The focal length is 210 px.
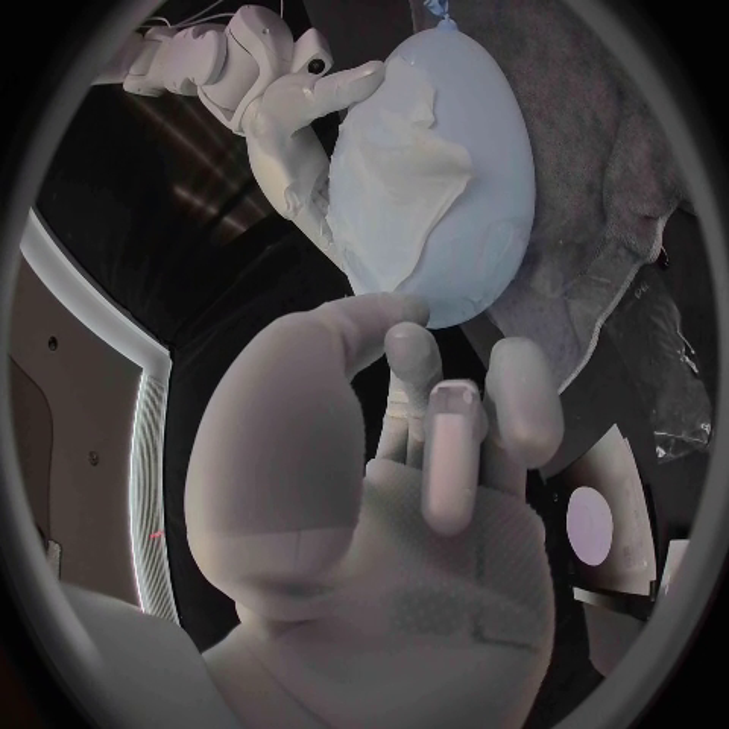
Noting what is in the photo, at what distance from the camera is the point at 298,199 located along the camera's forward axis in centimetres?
17.3

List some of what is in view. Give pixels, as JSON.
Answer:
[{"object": "face mask", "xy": [403, 189]}]

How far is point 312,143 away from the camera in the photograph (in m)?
0.17

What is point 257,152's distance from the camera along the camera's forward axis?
14.5 cm

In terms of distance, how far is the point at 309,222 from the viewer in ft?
0.61

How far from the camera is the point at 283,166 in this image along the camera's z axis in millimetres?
155

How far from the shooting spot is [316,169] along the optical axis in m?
0.18

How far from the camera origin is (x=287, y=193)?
0.17m

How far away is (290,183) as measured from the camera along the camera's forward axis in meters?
0.16
